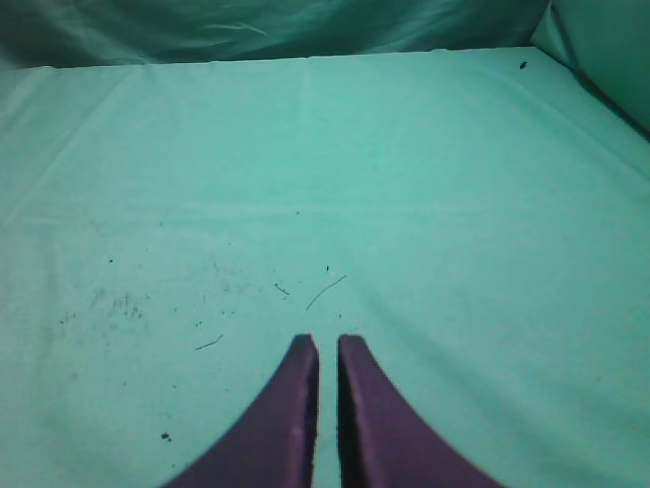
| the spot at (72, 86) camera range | 63.6 centimetres |
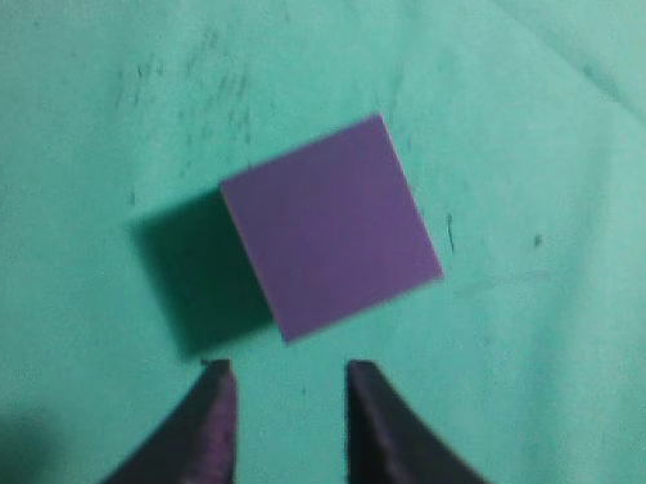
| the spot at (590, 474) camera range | 29.1 centimetres |
